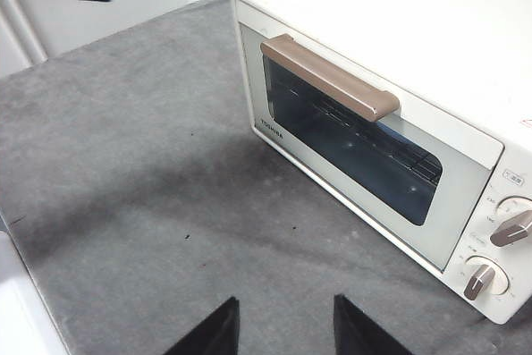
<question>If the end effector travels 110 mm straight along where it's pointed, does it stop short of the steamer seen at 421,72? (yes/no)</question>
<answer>yes</answer>
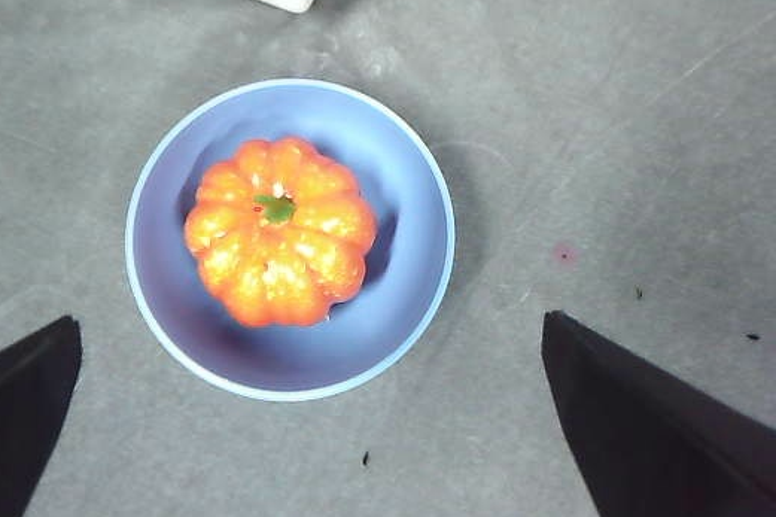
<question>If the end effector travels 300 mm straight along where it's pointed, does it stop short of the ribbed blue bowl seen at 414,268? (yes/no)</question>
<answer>no</answer>
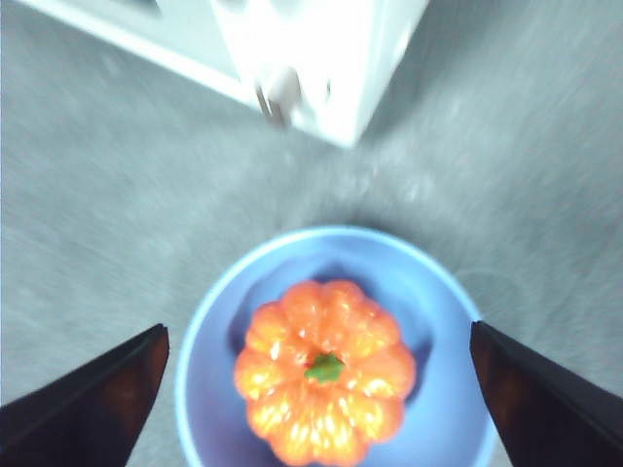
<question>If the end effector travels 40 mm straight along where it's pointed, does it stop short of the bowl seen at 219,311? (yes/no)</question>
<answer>yes</answer>
